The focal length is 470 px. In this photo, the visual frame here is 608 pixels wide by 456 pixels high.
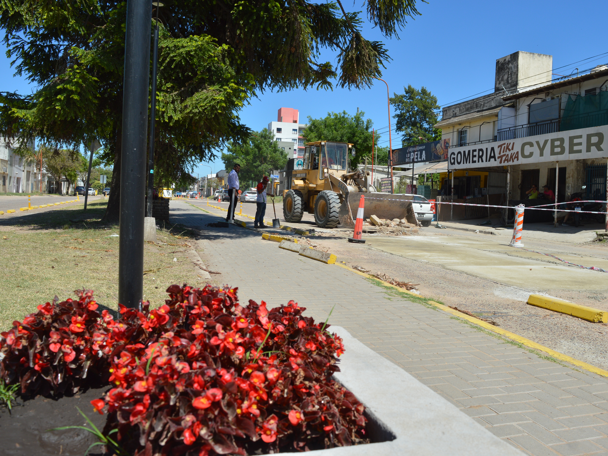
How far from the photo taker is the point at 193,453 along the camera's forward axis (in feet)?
5.99

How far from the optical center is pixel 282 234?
14.6 meters

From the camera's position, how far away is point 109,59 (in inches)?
442

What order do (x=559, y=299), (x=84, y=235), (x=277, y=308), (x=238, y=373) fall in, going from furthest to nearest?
(x=84, y=235) → (x=559, y=299) → (x=277, y=308) → (x=238, y=373)

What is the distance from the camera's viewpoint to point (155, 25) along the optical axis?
1031 cm

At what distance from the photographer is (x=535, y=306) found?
6215 mm

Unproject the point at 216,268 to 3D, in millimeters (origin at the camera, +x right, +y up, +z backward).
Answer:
(-1490, -699, -8071)

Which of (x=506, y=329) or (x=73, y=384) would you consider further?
(x=506, y=329)

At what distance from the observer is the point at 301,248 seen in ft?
33.0

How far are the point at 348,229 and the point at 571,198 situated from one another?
39.7ft

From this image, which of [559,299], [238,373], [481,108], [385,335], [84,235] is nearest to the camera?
[238,373]

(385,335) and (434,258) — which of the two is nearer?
(385,335)

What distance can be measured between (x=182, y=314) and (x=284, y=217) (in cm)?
1943

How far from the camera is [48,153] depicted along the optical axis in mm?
19707

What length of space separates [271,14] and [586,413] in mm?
11296

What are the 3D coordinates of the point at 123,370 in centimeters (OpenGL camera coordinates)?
(-80, -63, -210)

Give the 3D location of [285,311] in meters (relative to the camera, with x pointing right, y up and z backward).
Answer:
(-0.11, -0.50, -2.81)

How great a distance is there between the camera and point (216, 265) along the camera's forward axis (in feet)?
27.6

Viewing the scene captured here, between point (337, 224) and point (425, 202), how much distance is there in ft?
20.4

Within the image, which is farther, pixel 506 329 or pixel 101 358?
pixel 506 329

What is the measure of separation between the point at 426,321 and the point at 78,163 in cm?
7527

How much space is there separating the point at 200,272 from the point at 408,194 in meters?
16.3

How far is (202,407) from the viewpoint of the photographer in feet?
5.94
